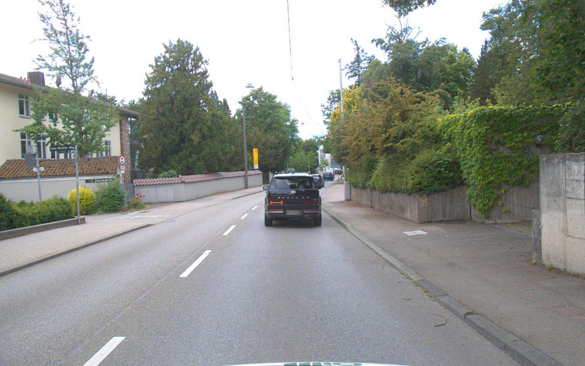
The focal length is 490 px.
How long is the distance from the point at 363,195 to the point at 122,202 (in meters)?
13.9

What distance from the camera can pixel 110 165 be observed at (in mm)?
30605

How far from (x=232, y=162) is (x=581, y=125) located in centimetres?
5355

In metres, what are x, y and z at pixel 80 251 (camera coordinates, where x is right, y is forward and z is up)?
(-5.16, 11.71, -1.62)

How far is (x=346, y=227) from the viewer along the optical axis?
1539cm

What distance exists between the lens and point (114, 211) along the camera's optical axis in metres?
28.2

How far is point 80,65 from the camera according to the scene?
118 feet

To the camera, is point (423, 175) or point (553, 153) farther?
point (423, 175)

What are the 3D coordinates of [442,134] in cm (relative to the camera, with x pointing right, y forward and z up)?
(477, 1617, 143)

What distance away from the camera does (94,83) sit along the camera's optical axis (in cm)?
3623

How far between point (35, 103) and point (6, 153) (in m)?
3.94

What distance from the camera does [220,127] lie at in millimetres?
49169

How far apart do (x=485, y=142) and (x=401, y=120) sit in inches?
160

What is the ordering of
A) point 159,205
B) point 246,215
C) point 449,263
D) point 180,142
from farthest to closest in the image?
point 180,142, point 159,205, point 246,215, point 449,263

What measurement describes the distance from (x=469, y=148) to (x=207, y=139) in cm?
3486

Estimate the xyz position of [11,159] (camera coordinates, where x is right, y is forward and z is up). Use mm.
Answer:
(-19850, 34158, 1338)

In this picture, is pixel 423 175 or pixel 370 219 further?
pixel 370 219

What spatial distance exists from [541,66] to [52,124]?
128ft

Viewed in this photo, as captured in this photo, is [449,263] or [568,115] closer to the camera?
[568,115]

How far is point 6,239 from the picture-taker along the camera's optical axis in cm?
1412

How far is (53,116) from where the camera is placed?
39.7 m

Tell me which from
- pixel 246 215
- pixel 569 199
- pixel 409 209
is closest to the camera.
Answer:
pixel 569 199

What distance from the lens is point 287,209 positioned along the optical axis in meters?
15.2
